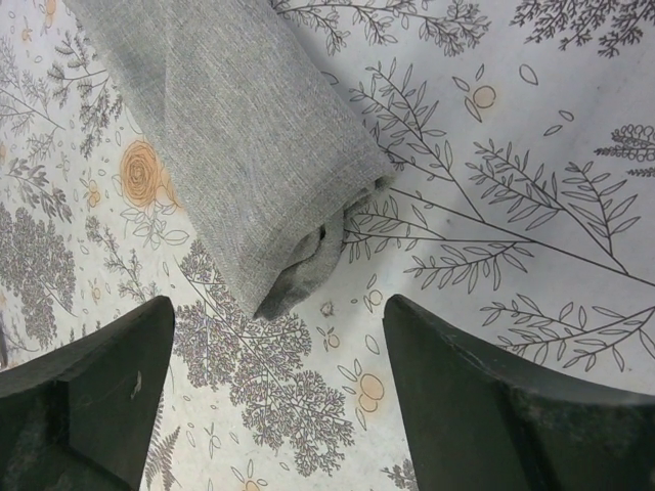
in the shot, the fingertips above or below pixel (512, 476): above
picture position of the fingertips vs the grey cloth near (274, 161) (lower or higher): lower
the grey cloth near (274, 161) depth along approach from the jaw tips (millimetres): 56
